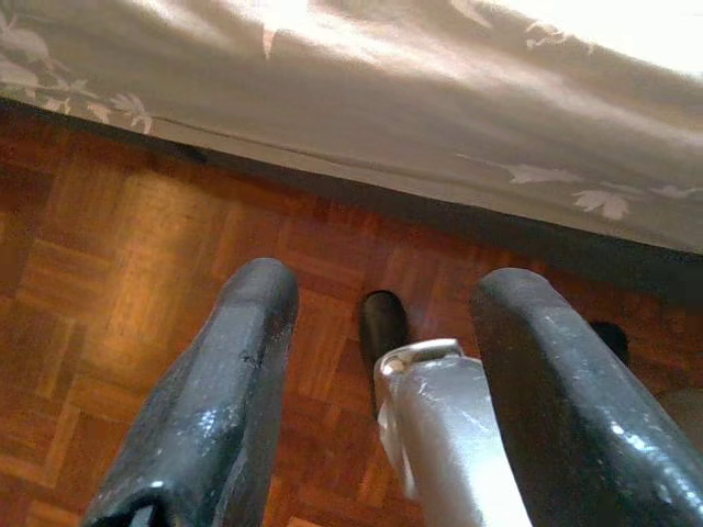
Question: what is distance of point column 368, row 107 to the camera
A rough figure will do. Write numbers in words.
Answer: Twenty-nine centimetres

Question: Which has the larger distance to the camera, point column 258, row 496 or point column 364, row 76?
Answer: Point column 364, row 76

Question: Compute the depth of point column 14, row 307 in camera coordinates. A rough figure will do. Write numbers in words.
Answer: Seventy-four centimetres

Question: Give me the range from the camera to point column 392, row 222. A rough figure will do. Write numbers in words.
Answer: Seventy centimetres

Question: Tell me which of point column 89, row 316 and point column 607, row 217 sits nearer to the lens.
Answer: Point column 607, row 217

